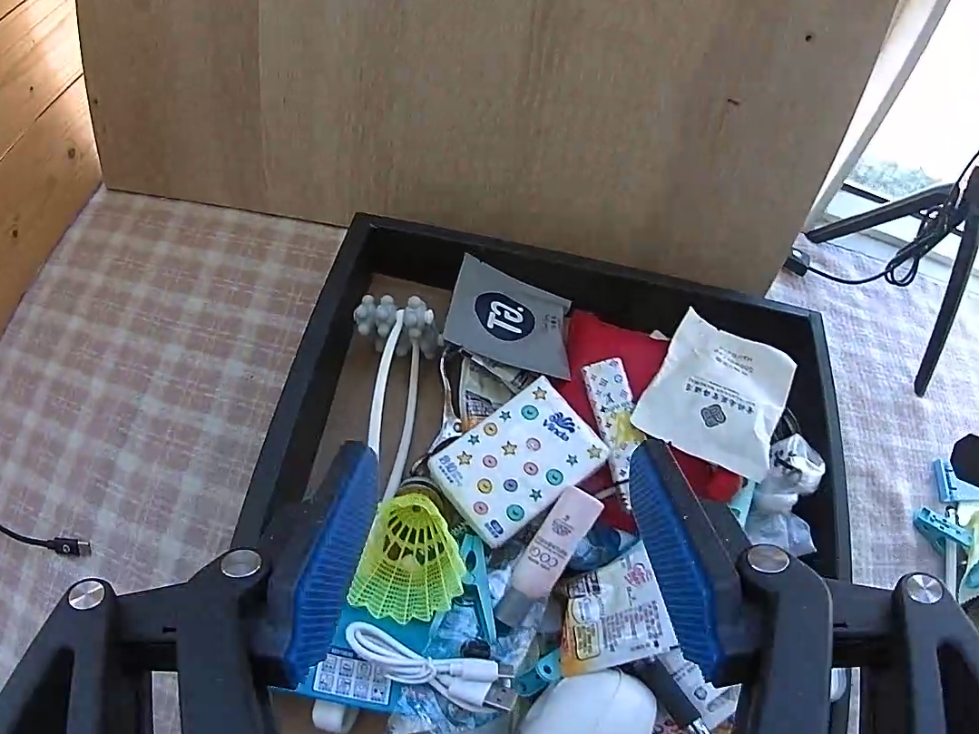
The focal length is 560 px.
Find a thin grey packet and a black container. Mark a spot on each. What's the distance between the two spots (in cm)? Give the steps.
Thin grey packet: at (501, 318), depth: about 32.1 cm
Black container: at (389, 249), depth: about 34.5 cm
Offset in the image plane: about 8.2 cm
Depth offset = 34.5 - 32.1 = 2.4 cm
Total distance = sqrt(offset in the image plane^2 + depth offset^2) = sqrt(8.2^2 + 2.4^2) = 8.5 cm
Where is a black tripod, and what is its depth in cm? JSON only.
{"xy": [944, 216], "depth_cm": 33.5}
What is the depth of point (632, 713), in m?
0.187
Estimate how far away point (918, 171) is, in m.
0.445
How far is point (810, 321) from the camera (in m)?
0.339
